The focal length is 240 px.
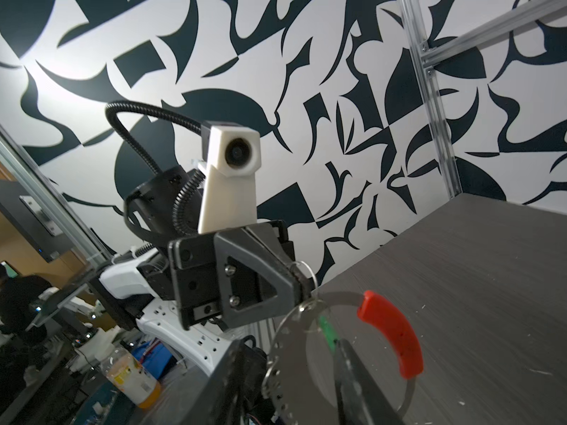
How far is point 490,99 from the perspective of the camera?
1.894ft

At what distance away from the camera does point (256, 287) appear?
0.175m

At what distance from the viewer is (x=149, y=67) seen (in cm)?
58.1

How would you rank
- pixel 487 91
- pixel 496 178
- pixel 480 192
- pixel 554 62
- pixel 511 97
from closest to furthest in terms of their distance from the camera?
pixel 554 62, pixel 511 97, pixel 487 91, pixel 496 178, pixel 480 192

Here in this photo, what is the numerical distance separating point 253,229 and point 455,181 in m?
0.857

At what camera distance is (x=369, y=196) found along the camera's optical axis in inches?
30.32

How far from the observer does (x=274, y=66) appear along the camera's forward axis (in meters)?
0.630

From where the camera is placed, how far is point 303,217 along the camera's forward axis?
2.440 feet

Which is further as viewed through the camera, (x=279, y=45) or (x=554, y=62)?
(x=279, y=45)

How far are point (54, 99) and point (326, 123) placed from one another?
26.01 inches

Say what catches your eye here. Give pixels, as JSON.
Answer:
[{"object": "hanging keyring", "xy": [278, 353]}]

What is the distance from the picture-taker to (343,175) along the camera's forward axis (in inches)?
29.00

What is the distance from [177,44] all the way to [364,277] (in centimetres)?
73.5

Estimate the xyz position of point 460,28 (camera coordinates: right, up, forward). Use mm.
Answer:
(429, 416, 566)

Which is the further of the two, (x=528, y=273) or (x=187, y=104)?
(x=187, y=104)

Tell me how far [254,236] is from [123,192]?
60.5cm

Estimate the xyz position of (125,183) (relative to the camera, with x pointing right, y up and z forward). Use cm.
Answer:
(-40.5, 6.9, 62.7)

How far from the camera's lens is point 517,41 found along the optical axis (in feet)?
1.570
